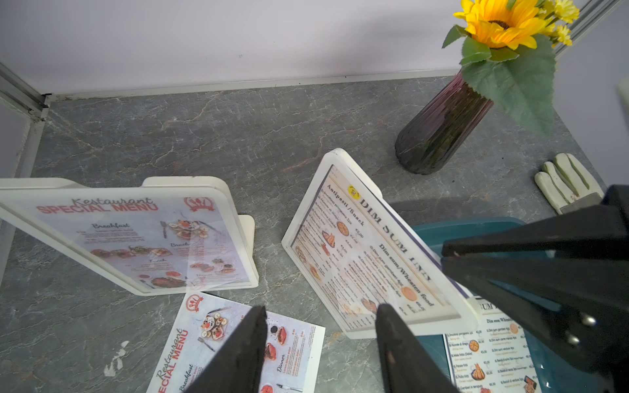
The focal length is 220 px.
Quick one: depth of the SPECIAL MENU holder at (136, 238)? 8.1in, roughly.
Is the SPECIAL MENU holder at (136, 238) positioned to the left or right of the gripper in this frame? For the SPECIAL MENU holder at (136, 238), it's left.
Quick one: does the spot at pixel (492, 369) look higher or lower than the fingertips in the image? The spot at pixel (492, 369) is lower in the image.
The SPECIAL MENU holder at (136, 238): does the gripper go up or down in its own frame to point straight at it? Shift down.
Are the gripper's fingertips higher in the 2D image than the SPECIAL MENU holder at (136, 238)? No.
